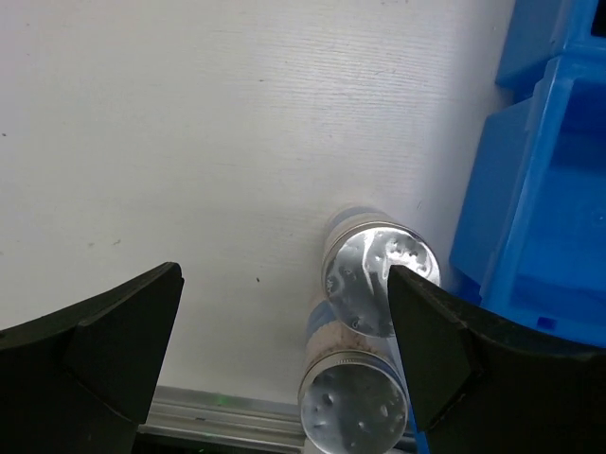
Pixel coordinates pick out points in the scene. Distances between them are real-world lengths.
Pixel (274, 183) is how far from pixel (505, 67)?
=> 0.205m
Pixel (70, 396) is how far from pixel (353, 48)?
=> 0.309m
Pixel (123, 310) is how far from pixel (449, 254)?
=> 0.288m
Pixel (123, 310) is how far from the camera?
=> 0.103m
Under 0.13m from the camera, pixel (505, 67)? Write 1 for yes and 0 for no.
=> 0
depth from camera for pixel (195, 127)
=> 0.325m
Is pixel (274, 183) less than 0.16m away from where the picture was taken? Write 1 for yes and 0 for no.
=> 0
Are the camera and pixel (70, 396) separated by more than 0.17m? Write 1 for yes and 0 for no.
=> 0
